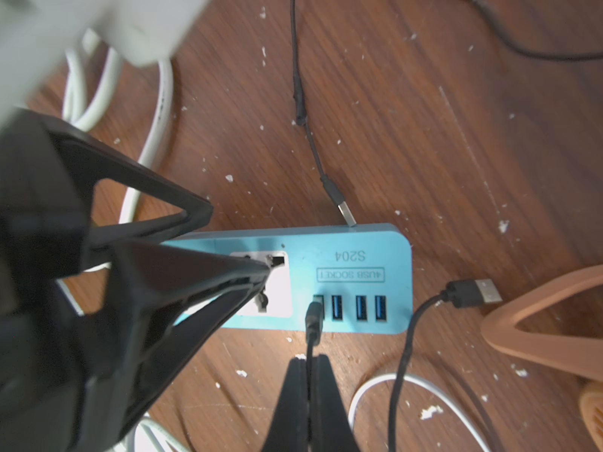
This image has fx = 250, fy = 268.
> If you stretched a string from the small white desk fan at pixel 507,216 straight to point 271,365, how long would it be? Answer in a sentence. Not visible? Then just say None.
None
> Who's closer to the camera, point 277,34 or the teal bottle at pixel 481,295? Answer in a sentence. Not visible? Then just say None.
None
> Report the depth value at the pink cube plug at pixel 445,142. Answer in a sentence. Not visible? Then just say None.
None
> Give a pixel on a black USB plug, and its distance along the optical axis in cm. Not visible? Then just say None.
315,313, 12 centimetres
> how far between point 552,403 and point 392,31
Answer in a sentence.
A straight line from point 552,403 to point 392,31 would be 21 centimetres long.
